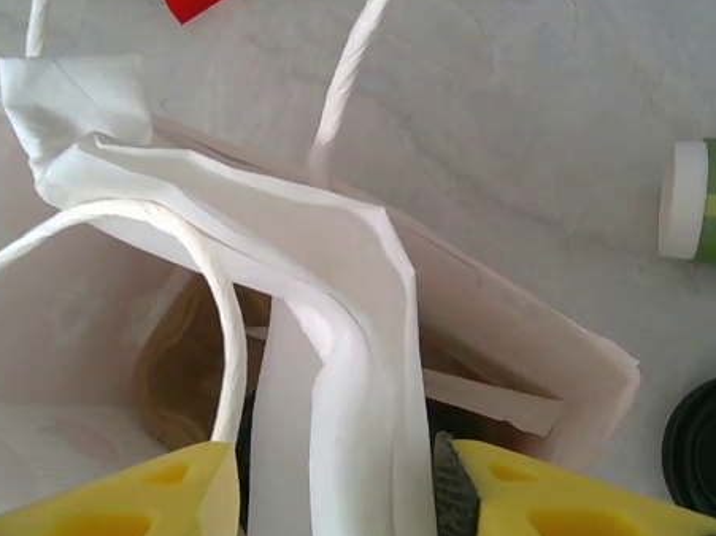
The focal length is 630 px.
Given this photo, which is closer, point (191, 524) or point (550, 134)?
point (191, 524)

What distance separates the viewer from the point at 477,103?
0.40 m

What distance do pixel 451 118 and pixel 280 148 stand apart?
0.12 meters

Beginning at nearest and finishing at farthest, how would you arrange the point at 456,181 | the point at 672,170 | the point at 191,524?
the point at 191,524
the point at 672,170
the point at 456,181

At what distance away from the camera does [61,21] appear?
492 mm

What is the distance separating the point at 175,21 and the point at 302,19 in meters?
0.10

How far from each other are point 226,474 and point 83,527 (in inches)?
0.80

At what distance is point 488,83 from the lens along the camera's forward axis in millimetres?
406

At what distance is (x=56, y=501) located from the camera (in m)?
0.07

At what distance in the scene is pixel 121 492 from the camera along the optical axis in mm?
74

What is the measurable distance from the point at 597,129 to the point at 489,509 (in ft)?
1.18

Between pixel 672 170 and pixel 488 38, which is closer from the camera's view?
pixel 672 170

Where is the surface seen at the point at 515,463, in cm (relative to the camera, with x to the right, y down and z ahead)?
(2.0, 2.5, 8.2)

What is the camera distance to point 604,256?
1.209 ft

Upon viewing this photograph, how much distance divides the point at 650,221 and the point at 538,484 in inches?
13.03

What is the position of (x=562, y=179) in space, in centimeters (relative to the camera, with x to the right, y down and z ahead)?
(12.4, -5.4, 38.2)

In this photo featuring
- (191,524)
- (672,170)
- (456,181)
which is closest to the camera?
(191,524)

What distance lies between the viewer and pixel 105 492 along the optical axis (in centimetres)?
7.4

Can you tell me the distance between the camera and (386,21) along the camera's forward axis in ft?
1.41

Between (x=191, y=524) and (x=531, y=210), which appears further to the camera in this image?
(x=531, y=210)

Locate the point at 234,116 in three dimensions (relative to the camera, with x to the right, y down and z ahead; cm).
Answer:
(-8.9, -10.9, 43.9)

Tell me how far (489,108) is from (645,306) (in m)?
0.15

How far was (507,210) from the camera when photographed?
0.39 meters
